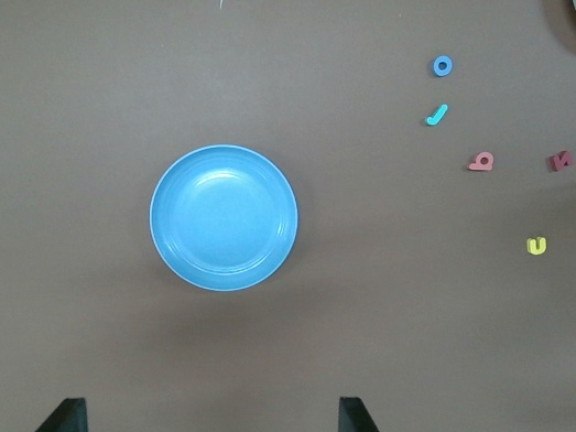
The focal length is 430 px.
Q: What's the approach distance from the fingertips to the blue plate at pixel (224, 218)? Report lengths in centimeters.
A: 43.2 cm.
Q: Please check if the fingers are aligned to the blue plate at pixel (224, 218) within 3 cm.
A: Nope.
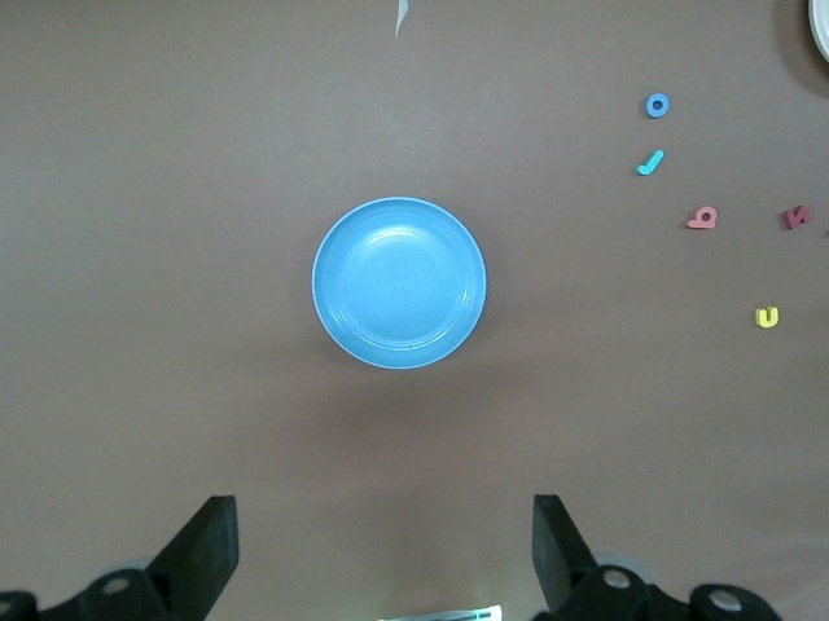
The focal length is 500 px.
Q: What's the approach distance from the fingertips to the blue plate at pixel (398, 281)? Report lengths in centimeters.
A: 43.0 cm.
